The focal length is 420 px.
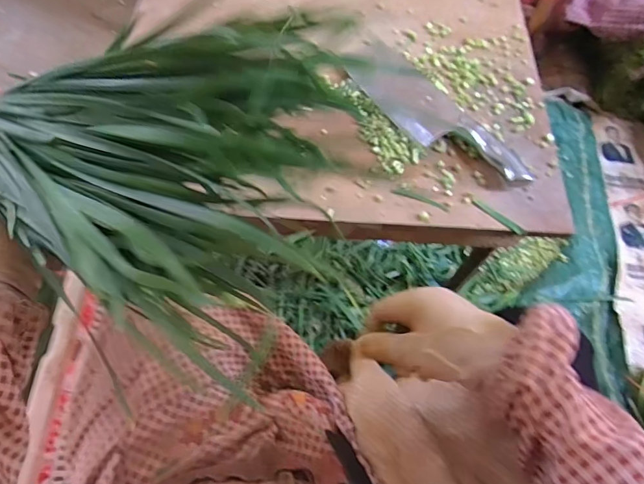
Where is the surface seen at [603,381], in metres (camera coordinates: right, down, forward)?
(0.469, 0.231, 0.705)

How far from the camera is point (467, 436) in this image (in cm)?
36.4

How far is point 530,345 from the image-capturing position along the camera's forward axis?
0.269 meters

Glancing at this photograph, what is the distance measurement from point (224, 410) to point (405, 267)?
0.508 meters

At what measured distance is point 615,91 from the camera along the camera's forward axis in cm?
101.4

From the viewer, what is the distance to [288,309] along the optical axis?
0.778 metres

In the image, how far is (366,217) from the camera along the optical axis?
1.611 ft

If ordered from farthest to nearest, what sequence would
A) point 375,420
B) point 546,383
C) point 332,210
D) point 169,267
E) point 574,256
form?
point 574,256 > point 332,210 > point 375,420 > point 546,383 > point 169,267

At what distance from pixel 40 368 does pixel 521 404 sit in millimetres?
470

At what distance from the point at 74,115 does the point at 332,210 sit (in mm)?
274

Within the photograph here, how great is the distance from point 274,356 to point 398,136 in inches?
11.93

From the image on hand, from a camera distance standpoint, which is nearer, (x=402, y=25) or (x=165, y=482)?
(x=165, y=482)

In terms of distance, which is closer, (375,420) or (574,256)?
(375,420)

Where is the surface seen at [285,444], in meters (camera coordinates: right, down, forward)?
(-0.034, 0.185, 0.388)

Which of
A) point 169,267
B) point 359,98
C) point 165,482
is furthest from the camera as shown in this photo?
point 359,98

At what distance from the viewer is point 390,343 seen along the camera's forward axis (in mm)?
334

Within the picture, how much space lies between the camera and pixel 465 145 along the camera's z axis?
0.527 metres

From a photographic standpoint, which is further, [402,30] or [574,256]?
[574,256]

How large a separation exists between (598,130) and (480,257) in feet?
2.171

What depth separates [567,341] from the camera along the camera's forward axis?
0.281 m

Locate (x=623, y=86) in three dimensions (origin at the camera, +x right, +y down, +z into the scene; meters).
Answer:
(0.709, -0.365, 0.992)

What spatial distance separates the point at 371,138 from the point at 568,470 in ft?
1.275

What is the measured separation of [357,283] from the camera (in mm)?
804
